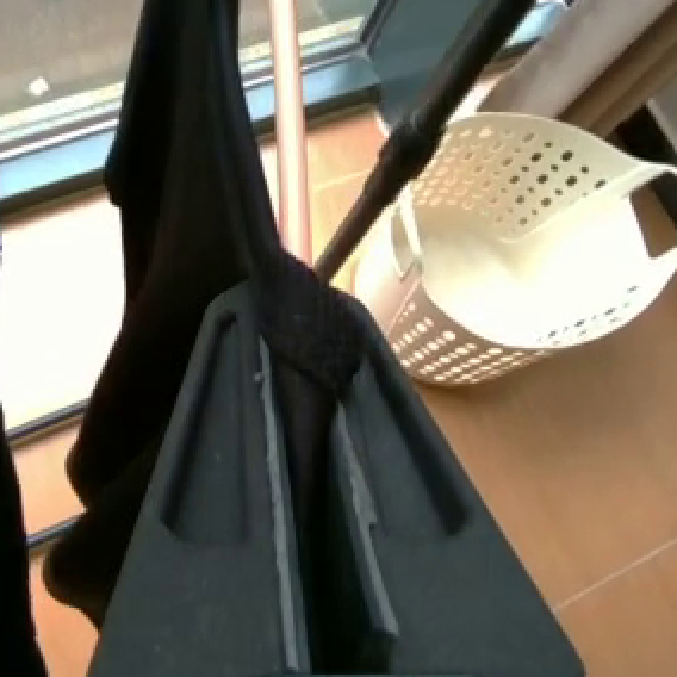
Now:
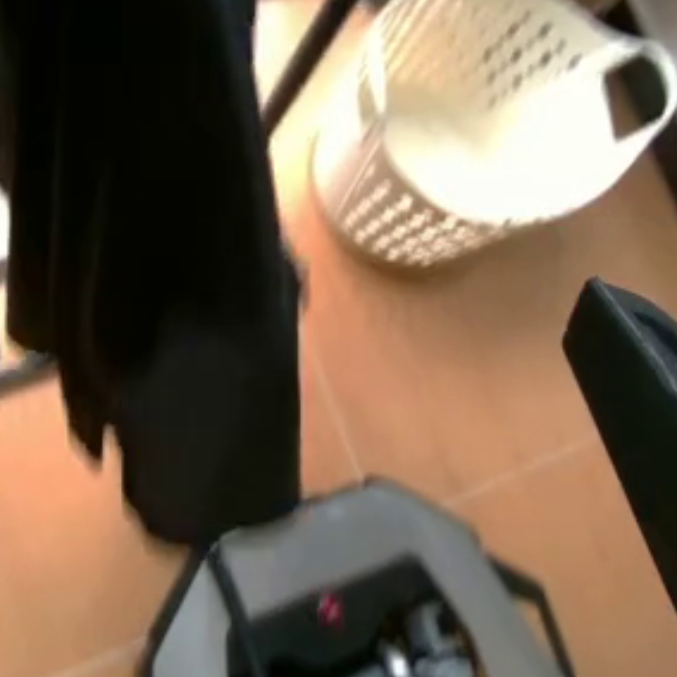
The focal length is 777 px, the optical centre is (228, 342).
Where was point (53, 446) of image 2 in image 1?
hidden
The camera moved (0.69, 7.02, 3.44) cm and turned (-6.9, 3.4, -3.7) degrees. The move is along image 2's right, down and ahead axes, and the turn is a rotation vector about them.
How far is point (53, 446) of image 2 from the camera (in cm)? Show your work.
In image 1: hidden, so can't triangulate
Estimated depth ≈ 114.7 cm
